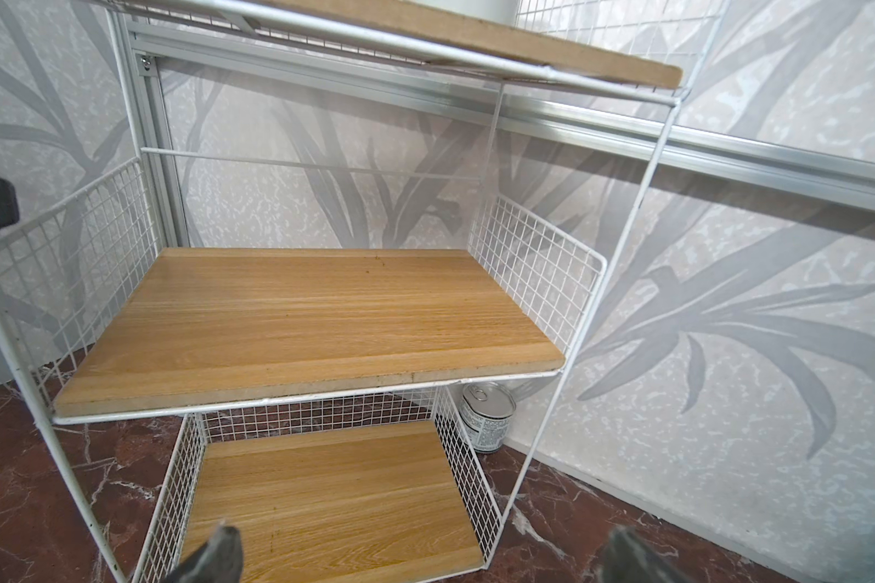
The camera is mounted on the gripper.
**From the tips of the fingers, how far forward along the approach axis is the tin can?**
around 13.7 inches

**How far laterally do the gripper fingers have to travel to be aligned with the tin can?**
right by 3.6 inches

